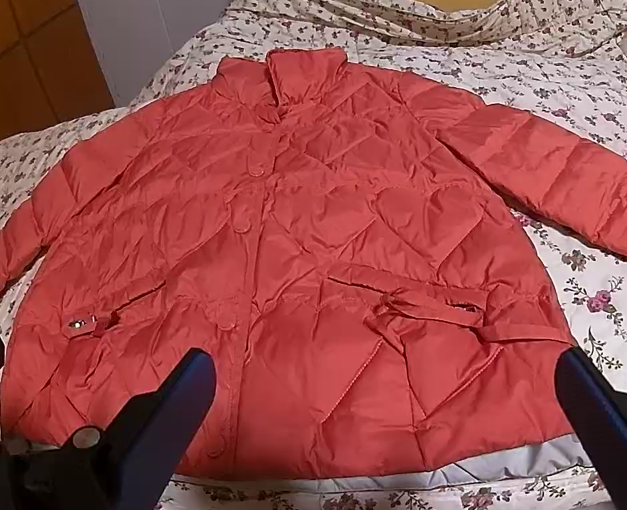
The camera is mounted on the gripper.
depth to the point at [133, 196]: 44.0 centimeters
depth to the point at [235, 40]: 90.3 centimeters
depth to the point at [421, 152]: 42.9 centimeters
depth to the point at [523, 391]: 23.0 centimeters
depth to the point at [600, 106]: 49.9 centimeters
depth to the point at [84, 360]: 31.8 centimeters
